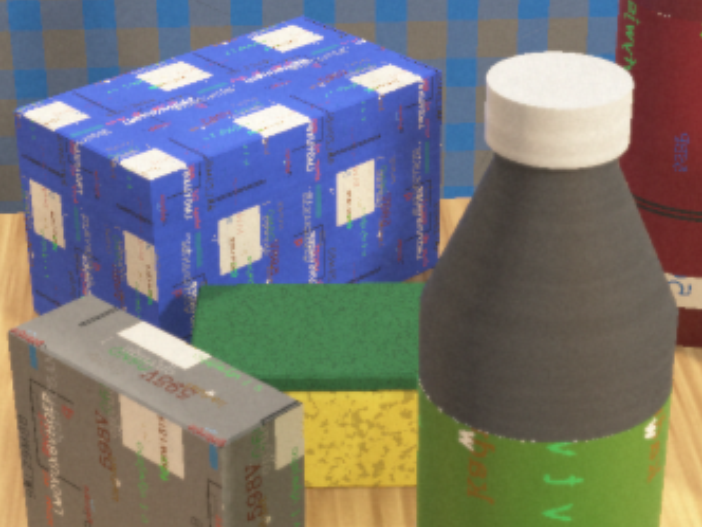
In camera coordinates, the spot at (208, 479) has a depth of 0.465m.
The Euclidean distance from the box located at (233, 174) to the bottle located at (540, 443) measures 0.227m.
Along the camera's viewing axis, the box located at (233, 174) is 0.610m out.
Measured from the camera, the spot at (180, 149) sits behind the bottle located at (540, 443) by 0.198m.
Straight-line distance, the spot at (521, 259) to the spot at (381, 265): 0.278m.
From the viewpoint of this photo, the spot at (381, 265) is 0.674m away.
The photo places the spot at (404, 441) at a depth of 0.563m.
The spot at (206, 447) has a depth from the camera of 0.461m.
